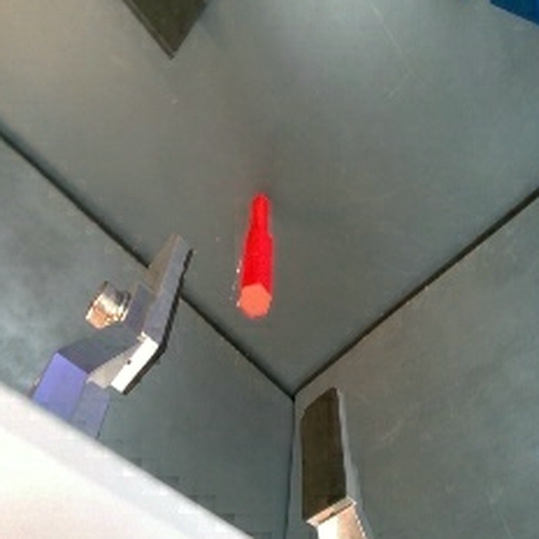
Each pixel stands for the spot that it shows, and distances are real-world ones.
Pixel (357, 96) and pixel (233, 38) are 10 cm apart.
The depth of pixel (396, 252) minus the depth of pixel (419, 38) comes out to 9 cm.
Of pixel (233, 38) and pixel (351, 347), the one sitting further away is pixel (351, 347).
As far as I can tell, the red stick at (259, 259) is 26 cm from the camera.
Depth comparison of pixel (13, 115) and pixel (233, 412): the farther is pixel (233, 412).
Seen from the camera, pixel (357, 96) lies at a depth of 28 cm.
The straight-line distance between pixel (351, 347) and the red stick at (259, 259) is 19 cm.
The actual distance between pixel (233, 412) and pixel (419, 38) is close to 31 cm.
